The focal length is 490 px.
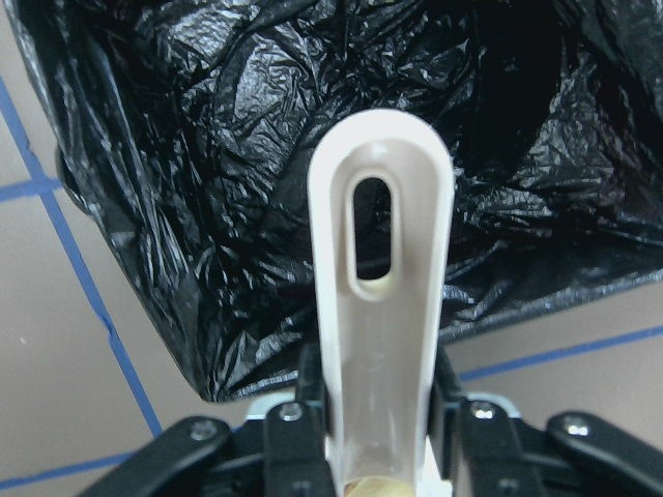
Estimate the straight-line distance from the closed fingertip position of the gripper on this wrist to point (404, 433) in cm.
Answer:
2.5

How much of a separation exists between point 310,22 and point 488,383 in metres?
0.33

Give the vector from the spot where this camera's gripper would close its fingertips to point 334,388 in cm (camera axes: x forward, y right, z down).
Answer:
(-2.1, -1.3, 0.2)

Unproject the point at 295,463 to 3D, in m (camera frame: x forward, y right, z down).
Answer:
(0.084, -0.008, 0.037)

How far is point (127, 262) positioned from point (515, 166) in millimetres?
251

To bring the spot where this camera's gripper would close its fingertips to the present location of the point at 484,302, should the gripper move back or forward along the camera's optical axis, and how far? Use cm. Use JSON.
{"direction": "forward", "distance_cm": 13.4}

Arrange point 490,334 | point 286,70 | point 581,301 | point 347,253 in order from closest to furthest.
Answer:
point 347,253
point 581,301
point 286,70
point 490,334

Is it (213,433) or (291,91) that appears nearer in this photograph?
(213,433)

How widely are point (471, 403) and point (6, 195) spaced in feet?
1.15

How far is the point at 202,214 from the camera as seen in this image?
33.1cm

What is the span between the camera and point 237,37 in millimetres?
296

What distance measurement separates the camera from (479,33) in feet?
0.99

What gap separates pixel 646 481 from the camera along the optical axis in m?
0.08

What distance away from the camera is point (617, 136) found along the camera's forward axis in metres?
0.31

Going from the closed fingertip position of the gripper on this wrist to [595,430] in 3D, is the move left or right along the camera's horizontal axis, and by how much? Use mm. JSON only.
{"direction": "right", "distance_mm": 41}

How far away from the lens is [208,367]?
0.29 metres

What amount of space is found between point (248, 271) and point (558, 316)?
25.9cm

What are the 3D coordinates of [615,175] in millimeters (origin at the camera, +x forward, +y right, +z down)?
(314, 179, -47)

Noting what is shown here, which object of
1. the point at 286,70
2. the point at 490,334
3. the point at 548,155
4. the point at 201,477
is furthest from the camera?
the point at 490,334

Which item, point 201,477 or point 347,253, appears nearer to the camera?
point 201,477

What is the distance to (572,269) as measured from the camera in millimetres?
297

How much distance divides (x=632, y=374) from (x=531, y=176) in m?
0.23

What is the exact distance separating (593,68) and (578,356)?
9.61 inches

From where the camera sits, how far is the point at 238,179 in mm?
326

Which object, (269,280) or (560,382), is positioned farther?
(560,382)

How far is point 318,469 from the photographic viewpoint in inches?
3.20

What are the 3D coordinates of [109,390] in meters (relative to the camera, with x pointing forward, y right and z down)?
(0.399, -0.190, 0.119)
